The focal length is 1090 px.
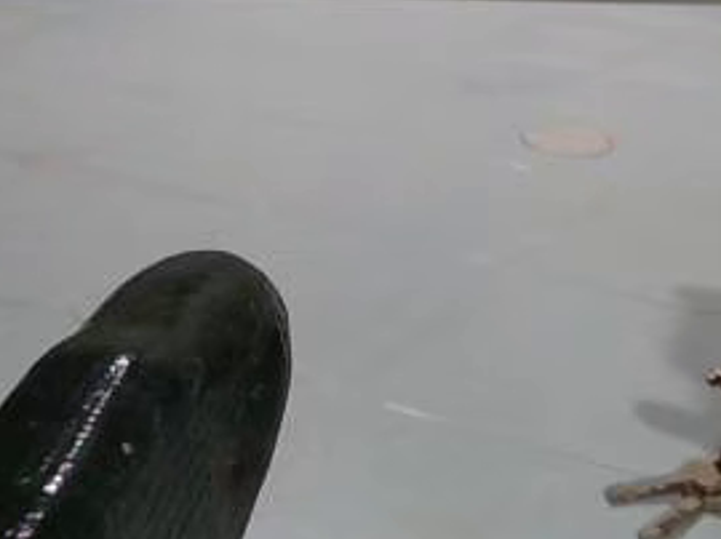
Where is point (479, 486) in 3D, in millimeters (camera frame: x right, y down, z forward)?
(32, 58, 291)

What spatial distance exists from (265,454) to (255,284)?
0.050ft

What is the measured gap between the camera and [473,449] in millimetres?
306

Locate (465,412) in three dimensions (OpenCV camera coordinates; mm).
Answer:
(32, 42, 322)

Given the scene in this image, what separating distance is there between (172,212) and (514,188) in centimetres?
15.0

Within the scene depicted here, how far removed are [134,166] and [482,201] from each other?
0.507 feet

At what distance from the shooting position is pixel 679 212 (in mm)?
469

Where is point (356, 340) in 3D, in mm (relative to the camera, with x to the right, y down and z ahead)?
(-1, 23, 359)

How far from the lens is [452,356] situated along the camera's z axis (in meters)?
0.35

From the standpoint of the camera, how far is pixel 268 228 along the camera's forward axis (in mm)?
441

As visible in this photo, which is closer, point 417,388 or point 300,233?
point 417,388

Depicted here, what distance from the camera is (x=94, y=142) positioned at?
0.53 meters

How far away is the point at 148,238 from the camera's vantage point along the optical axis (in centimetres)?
42.8

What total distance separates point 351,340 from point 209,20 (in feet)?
1.74

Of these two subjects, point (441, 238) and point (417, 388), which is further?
point (441, 238)

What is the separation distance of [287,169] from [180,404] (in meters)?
0.43

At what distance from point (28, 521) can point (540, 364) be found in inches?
11.57

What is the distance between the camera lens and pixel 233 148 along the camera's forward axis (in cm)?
52.5

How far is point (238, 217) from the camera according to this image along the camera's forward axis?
44.9 cm

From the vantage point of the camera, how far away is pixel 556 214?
46.2 cm
